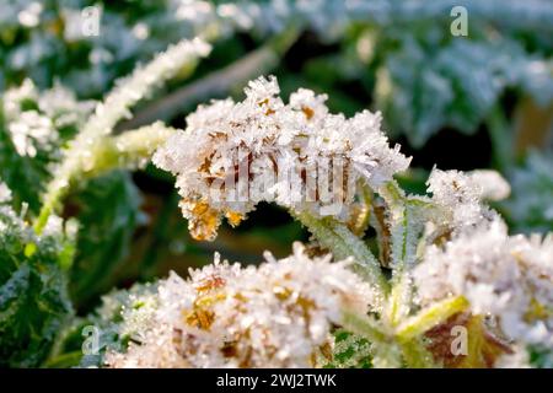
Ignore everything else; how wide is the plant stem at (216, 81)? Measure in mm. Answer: 4 mm
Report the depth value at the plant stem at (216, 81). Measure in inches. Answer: 8.5 in
